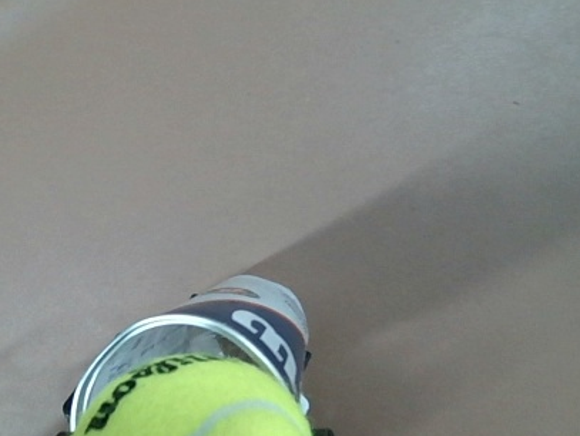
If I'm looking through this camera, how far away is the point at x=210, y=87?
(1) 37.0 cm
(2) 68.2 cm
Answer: 1
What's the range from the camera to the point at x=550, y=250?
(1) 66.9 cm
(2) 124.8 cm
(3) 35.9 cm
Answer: 3
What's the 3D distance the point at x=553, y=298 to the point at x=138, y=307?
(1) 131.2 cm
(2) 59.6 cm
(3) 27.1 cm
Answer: 3
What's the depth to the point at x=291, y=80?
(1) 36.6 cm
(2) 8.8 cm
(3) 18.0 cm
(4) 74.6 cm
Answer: 1
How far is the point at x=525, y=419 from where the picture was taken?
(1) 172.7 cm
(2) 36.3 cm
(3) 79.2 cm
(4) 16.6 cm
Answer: 2
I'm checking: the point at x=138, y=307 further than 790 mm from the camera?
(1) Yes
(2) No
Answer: 2
